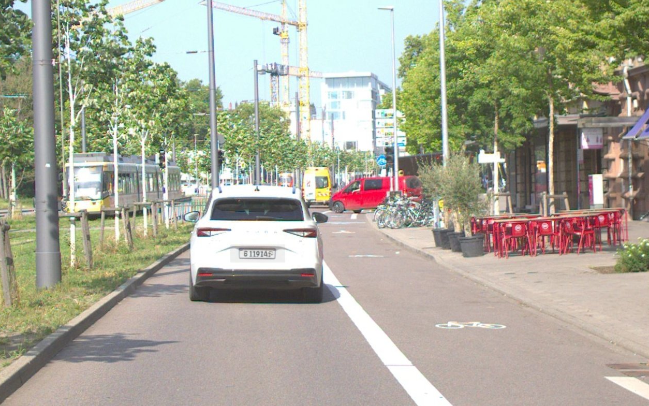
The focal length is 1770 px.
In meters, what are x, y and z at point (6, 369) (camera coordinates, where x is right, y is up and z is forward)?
(-2.44, -1.27, 13.52)

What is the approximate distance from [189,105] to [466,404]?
1518 inches

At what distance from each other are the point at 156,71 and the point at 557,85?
1344cm

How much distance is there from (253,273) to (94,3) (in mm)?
9623

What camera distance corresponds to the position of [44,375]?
14218 mm

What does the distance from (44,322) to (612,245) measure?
19.1 metres

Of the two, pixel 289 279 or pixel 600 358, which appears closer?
pixel 600 358

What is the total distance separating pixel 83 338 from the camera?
17.4m

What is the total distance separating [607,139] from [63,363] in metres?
44.8

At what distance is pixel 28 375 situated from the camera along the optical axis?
13.5 meters

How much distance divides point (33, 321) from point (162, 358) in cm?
358

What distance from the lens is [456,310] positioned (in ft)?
73.0

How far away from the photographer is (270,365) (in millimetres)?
15490

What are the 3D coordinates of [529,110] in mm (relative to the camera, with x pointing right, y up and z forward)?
(5717, 2564, 49774)

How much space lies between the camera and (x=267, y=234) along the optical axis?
75.5 feet

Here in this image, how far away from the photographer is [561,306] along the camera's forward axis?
2273 cm

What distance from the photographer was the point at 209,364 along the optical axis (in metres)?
15.4

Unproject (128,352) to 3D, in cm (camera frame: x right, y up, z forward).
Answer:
(-182, -138, 1639)

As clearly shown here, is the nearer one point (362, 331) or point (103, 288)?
point (362, 331)

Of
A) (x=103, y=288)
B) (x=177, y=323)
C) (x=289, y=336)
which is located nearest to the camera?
(x=289, y=336)

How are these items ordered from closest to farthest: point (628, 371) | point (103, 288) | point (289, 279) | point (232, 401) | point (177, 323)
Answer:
point (232, 401) < point (628, 371) < point (177, 323) < point (289, 279) < point (103, 288)

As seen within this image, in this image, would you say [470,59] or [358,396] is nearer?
[358,396]

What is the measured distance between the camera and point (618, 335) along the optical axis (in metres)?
18.8
